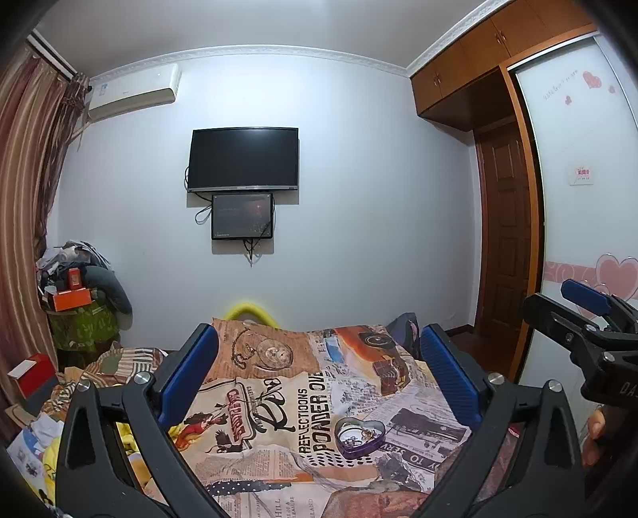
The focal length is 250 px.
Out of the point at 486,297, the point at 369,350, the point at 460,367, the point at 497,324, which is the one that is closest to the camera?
the point at 460,367

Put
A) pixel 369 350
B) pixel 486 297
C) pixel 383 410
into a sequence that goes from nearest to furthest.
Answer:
1. pixel 383 410
2. pixel 369 350
3. pixel 486 297

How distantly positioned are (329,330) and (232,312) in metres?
0.758

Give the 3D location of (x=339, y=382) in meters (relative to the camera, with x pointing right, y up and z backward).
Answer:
(0.051, -0.334, -0.593)

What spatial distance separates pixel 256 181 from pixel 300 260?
1.942ft

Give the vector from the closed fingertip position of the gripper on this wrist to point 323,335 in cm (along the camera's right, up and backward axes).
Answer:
(1.7, -31.9, -94.0)

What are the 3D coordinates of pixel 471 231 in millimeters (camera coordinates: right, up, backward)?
(1467, 244, -2036)

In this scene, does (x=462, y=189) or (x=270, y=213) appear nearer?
(x=270, y=213)

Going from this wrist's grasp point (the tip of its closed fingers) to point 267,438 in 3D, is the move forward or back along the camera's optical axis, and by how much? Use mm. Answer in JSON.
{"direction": "forward", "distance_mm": 241}

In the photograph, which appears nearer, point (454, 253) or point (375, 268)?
point (375, 268)

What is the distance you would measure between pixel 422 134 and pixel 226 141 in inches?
63.27

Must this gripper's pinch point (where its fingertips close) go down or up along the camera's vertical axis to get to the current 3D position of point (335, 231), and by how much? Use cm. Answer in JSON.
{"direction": "up", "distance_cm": 21.3}

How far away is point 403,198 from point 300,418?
1.733 m

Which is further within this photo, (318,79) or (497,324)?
(497,324)

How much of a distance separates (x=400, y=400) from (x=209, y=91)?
207.8 cm

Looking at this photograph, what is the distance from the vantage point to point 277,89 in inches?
59.46

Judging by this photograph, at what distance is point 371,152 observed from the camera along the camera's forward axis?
172.2 cm

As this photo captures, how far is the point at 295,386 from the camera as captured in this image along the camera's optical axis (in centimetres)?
56.3

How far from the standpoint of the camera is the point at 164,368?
0.077 meters

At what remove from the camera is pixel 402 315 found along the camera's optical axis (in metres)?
1.702

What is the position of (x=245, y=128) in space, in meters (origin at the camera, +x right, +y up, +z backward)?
(-0.497, 0.856, -1.418)

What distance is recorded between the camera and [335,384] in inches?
22.86

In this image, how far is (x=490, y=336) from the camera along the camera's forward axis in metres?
1.796

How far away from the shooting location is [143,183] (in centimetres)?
133.1

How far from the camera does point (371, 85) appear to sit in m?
1.684

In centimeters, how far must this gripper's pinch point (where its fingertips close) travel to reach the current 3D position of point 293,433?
42.9

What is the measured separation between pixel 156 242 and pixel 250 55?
63.74 inches
